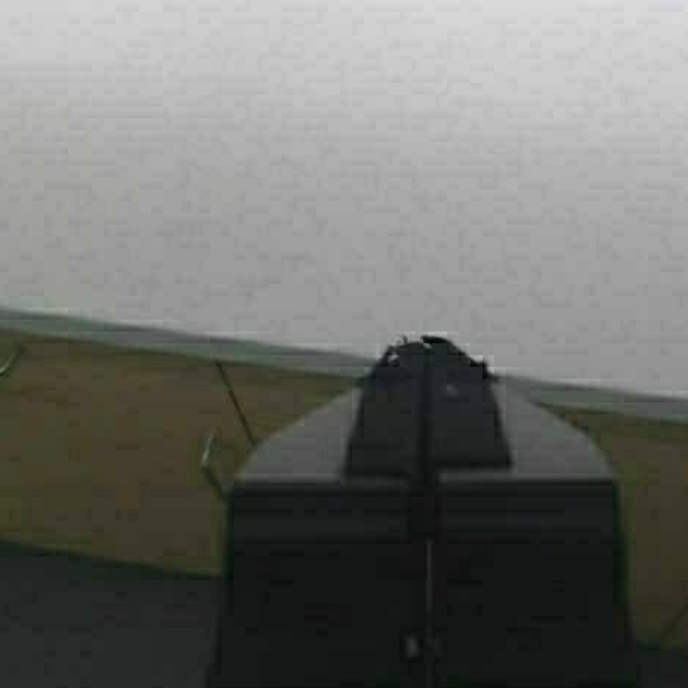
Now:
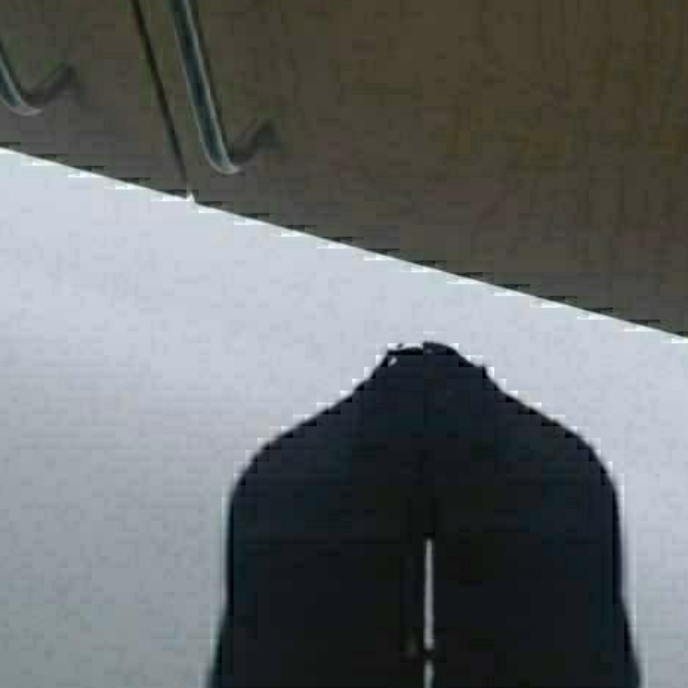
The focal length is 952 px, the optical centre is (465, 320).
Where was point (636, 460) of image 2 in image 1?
out of view
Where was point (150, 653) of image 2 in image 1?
[178, 127]
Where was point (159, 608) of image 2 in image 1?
[176, 99]
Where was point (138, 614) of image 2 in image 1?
[160, 105]
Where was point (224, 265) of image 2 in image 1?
out of view
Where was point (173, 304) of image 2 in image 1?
out of view
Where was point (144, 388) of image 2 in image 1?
out of view
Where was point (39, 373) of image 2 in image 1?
out of view
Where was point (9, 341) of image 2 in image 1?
out of view
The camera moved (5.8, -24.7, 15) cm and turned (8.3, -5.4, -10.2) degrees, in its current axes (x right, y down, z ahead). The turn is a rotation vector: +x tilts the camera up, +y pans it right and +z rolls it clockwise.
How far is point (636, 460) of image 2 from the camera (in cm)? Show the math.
In image 1: out of view, so can't triangulate
Depth ≈ 60.0 cm
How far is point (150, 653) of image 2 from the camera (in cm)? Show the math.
In image 1: (178, 127)
Lens distortion: small
Corrected for the turn = (178, 127) rotated by (-8.3, 5.4, 10.2) degrees = (303, 232)
Shift in y = 232 - 653 = -421 px
Pixels from centre = 232 - 320 = -88 px
Depth = (focal length * move down - pixels from centre * move ahead) / shift = (952 * (-24.7) - (-88) * 15) / (-421) = (-23514.4 - (-1320)) / (-421) = -22194.4 / (-421) = 52.7 cm
